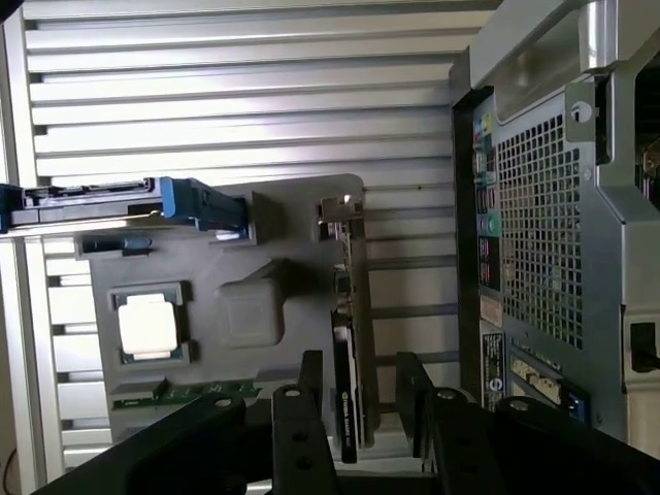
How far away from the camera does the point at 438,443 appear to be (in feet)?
0.277

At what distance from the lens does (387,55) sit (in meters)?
0.318

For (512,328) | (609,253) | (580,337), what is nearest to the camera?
(609,253)

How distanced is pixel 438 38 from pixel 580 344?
0.249 metres

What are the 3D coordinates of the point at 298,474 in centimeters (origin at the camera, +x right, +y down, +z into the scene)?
(-0.6, 4.0, 7.3)

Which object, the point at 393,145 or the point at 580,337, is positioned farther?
the point at 393,145

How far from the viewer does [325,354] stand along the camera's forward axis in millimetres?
324

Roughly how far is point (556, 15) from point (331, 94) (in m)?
0.180

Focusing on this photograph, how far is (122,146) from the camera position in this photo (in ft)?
1.060

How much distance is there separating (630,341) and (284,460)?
151mm

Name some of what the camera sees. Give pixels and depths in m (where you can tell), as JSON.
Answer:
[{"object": "case", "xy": [536, 206], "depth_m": 0.218}, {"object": "green memory stick", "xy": [187, 392], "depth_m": 0.311}, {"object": "gpu", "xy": [351, 341], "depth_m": 0.246}, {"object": "chip", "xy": [145, 328], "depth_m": 0.306}, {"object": "hard drive", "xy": [125, 201], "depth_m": 0.165}, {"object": "holder", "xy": [269, 268]}]

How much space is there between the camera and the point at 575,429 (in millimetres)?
91

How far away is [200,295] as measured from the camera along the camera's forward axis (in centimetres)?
32.1

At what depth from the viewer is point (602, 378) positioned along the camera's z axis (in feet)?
0.560

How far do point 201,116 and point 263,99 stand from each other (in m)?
0.051

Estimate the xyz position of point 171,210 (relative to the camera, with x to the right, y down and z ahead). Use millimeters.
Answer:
(-61, -16, 156)

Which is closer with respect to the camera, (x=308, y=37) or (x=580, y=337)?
(x=580, y=337)

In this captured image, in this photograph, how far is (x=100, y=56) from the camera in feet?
1.047
